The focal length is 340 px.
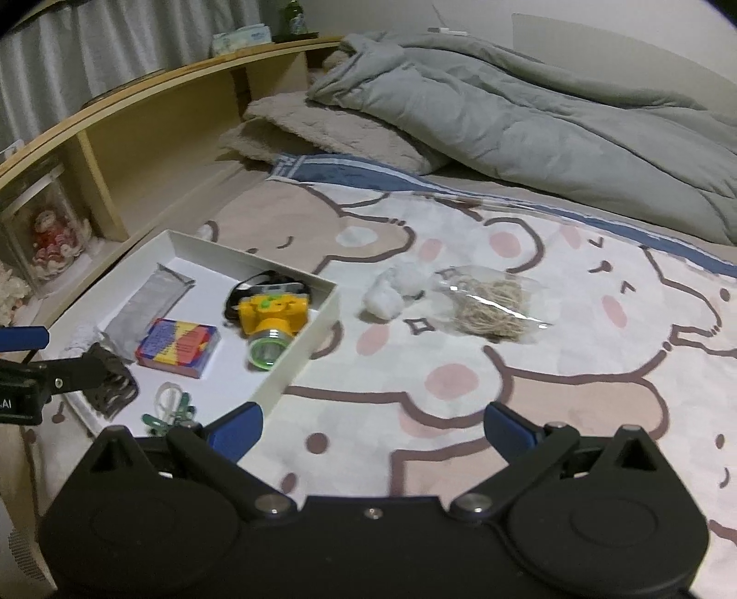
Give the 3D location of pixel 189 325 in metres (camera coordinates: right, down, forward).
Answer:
(-0.210, 0.003, 0.350)

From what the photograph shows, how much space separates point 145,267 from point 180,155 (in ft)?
1.919

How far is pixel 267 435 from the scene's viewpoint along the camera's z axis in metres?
0.288

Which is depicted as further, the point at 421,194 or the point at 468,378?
the point at 421,194

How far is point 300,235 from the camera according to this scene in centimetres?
51.3

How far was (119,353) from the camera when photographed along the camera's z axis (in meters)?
0.331

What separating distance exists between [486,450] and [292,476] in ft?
0.519

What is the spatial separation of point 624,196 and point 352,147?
0.538 metres

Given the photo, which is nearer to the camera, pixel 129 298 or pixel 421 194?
pixel 129 298

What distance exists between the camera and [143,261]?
0.428m

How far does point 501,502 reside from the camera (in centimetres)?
5.6

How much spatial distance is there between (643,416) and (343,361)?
0.309 m

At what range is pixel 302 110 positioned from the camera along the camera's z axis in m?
0.611

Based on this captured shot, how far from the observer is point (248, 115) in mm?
637

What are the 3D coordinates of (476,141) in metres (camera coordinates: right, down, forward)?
(0.192, -0.348, 0.579)

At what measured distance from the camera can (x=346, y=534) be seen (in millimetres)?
50

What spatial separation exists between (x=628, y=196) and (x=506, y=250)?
13.59 inches

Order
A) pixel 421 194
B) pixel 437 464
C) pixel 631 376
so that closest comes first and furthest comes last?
1. pixel 437 464
2. pixel 631 376
3. pixel 421 194

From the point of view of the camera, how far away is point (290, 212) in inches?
21.74

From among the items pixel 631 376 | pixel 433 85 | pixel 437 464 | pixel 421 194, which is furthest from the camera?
pixel 433 85

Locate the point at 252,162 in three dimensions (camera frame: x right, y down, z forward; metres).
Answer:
(-0.307, -0.398, 0.756)

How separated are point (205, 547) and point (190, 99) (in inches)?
43.66

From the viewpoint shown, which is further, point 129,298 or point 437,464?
point 129,298
